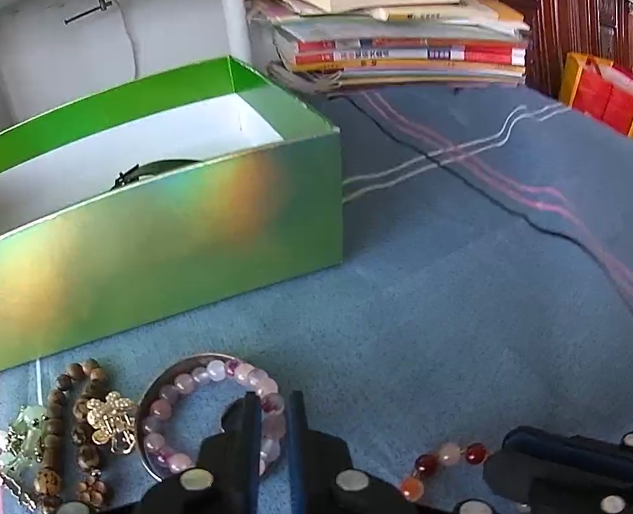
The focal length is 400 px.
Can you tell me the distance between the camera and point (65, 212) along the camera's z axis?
0.128 meters

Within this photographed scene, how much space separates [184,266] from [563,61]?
111.4 centimetres

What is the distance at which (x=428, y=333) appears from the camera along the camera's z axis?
6.70 inches

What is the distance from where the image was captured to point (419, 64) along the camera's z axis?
0.401 metres

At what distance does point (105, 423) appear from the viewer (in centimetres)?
12.9

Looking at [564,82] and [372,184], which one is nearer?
[372,184]

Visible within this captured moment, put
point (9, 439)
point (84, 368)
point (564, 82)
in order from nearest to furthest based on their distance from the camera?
1. point (9, 439)
2. point (84, 368)
3. point (564, 82)

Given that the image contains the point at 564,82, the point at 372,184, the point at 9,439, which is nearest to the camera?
the point at 9,439

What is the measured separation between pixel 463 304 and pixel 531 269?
0.053 m

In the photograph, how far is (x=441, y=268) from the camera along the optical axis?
0.201 meters

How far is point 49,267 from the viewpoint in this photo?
0.137 metres

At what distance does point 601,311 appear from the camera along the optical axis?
0.556 feet

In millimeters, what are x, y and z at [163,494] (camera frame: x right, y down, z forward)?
(-30, 47, 65)

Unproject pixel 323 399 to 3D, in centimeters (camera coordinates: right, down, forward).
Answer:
(0.3, 5.5, 14.8)

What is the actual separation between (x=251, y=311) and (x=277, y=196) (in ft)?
0.184

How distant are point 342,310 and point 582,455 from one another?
121 millimetres

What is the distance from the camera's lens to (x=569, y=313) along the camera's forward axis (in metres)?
0.173

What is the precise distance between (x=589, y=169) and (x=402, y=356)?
0.267 metres

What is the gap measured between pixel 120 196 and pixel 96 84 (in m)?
0.439

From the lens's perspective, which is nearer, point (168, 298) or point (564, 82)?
point (168, 298)

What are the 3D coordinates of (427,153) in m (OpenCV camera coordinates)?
(0.088, -0.082, 0.300)

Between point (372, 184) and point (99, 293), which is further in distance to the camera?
point (372, 184)

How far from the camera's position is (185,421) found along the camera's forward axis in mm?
141
